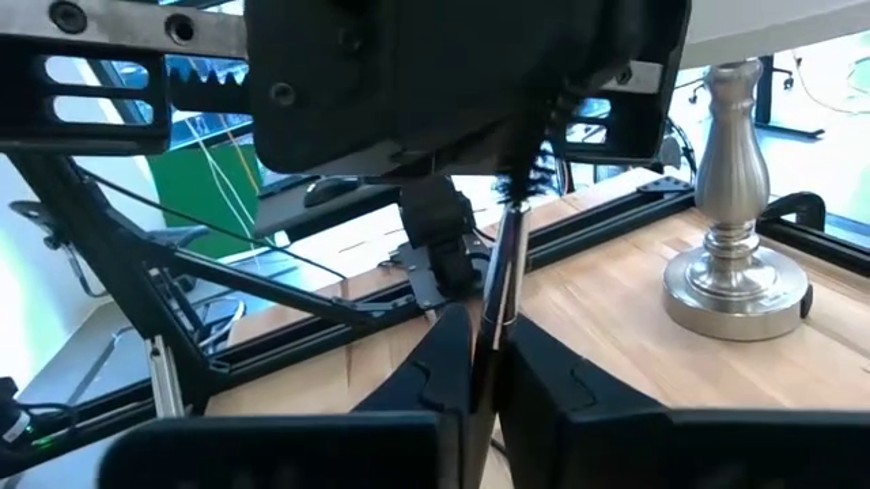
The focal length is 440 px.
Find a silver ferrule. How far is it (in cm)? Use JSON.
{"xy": [503, 287], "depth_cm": 8.7}
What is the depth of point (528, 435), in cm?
7.3
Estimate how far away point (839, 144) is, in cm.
234.5
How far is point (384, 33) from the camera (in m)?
0.07
